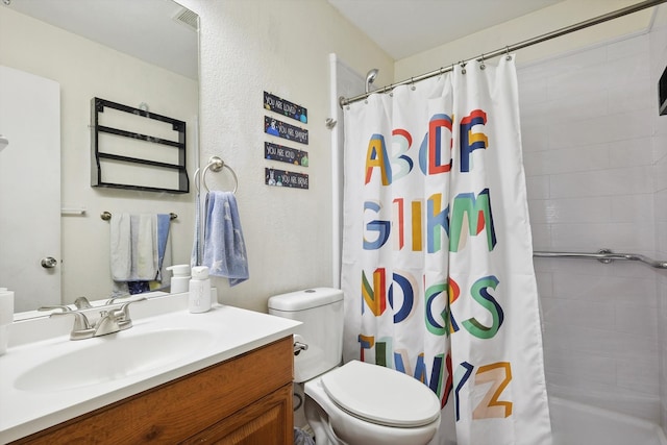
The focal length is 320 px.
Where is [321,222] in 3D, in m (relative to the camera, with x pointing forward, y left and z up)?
(1.77, 0.07, 0.00)

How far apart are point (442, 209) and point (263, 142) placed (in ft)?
2.85

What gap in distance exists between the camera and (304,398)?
139 cm

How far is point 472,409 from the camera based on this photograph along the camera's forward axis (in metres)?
1.34

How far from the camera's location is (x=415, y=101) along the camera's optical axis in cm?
161

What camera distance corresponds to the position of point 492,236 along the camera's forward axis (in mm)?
1333

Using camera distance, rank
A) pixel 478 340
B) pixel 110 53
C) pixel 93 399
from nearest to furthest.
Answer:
pixel 93 399, pixel 110 53, pixel 478 340

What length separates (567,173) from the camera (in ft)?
5.87

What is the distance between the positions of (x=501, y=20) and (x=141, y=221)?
7.68ft

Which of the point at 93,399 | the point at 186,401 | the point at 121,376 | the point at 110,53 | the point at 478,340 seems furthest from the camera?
the point at 478,340

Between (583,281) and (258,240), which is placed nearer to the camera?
(258,240)

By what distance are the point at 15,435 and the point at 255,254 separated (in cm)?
96

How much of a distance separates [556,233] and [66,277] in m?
2.24

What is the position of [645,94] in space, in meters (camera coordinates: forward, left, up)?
(1.61, -1.60, 0.66)

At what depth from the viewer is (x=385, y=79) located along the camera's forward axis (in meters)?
2.38

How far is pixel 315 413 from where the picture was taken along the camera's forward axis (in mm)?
1309

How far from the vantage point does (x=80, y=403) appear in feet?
1.74

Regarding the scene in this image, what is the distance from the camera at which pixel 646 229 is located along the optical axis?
161cm

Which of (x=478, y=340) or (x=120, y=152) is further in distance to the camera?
(x=478, y=340)

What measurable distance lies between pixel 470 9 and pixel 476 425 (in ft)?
7.29

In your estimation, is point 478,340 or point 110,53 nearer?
point 110,53

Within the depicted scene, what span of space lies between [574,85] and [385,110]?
110 cm

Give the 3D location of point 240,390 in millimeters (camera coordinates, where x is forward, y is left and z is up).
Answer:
(793, 235, -422)
